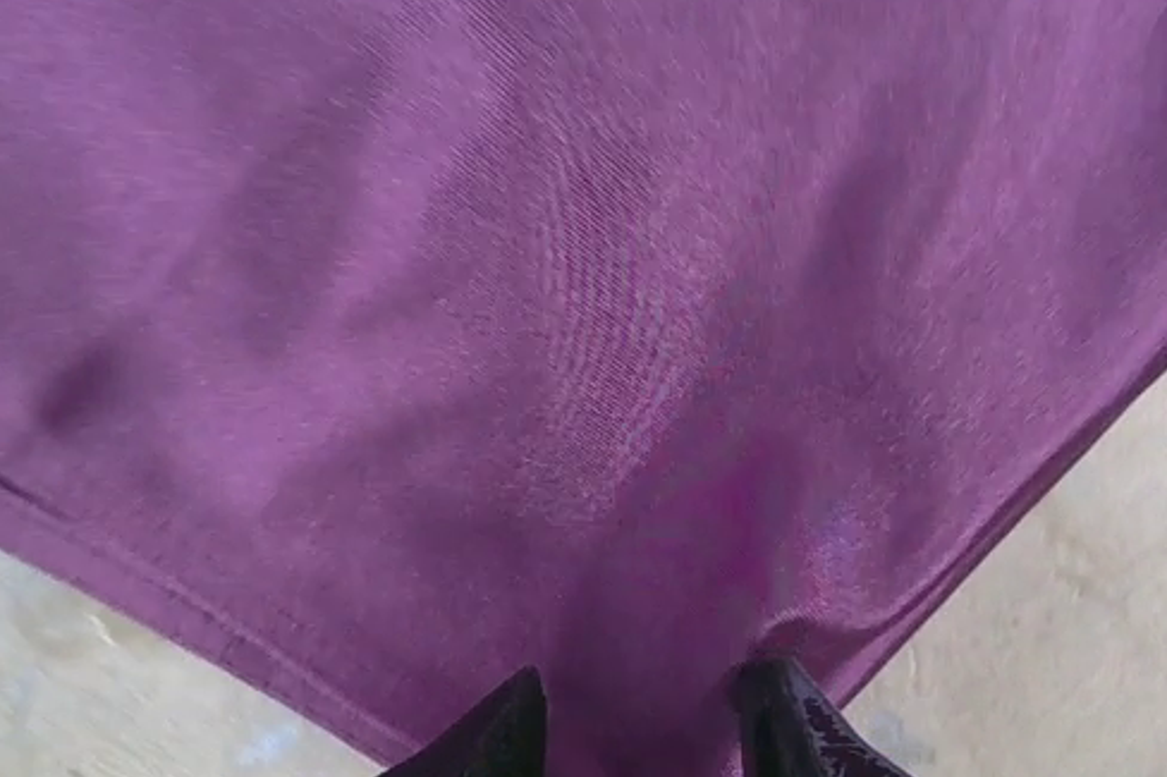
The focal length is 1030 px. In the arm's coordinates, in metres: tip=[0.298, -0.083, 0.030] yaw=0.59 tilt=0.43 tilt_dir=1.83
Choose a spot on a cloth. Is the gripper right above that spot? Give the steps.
Cloth: pixel (484, 297)
Where the gripper would land: (654, 655)
Error right in the image ≈ -0.022 m
Error up in the image ≈ 0.054 m
Image right, in the arm's axes = (cos(yaw), sin(yaw)) = (cos(0.59), sin(0.59)) = (0.831, 0.556)
Image up, in the arm's axes = (-sin(yaw), cos(yaw)) = (-0.556, 0.831)
Move = error right × image right + error up × image up = -0.022 × (0.831, 0.556) + 0.054 × (-0.556, 0.831) = (-0.048, 0.033) m
New position = tip + move = (0.298, -0.083) + (-0.048, 0.033) = (0.250, -0.050) m
Length of the move = √((-0.048)² + 0.033²) = 0.058 m
Lined up (within 0.02 m)? 0.058 ≥ 0.02, so no
